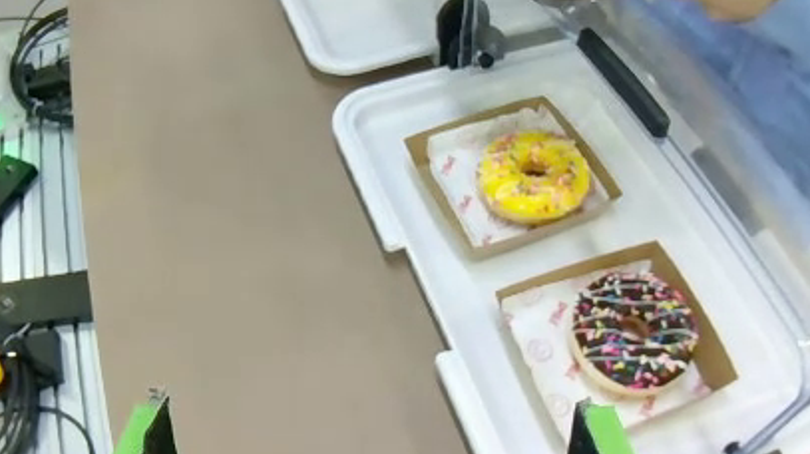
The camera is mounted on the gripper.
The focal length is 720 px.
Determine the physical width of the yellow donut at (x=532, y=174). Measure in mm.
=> Approx. 94 mm
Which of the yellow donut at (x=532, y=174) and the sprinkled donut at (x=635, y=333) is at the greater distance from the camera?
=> The yellow donut
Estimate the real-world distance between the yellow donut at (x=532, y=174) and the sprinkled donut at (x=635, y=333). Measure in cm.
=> Approx. 17.4 cm
